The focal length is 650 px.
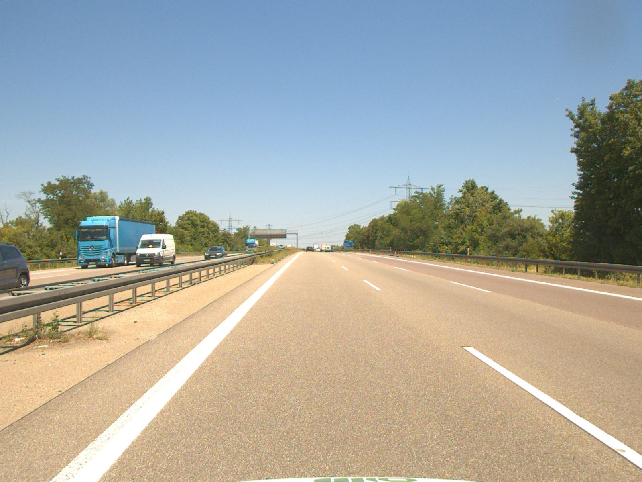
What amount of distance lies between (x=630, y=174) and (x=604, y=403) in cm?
3176

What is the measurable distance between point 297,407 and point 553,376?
3.34 m

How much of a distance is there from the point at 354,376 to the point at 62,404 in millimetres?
3142

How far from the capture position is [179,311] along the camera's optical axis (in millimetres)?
14719

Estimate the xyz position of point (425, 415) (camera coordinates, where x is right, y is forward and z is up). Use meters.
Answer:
(0.94, 5.79, -1.49)

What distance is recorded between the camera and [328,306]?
51.7 ft

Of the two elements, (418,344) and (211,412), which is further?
(418,344)

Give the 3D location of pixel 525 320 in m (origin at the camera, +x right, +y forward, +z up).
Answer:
(4.26, 13.44, -1.58)

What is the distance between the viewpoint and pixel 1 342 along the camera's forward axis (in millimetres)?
10186

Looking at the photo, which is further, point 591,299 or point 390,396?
point 591,299

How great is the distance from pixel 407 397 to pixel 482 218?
69041mm

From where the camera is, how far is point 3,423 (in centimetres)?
550

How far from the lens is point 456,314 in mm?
14438

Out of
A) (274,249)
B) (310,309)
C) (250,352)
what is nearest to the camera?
(250,352)

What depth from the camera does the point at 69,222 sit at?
79.5 m

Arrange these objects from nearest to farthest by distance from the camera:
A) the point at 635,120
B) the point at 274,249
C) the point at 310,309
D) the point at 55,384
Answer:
the point at 55,384
the point at 310,309
the point at 635,120
the point at 274,249

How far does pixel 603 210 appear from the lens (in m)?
36.2

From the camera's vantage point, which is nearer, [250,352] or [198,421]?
[198,421]

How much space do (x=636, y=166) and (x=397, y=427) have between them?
105ft

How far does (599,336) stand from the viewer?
1112 cm

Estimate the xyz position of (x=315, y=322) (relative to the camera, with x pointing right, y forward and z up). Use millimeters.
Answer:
(-116, 12680, -1512)

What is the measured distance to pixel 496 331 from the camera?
11.5m

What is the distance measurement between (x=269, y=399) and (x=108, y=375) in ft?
7.32
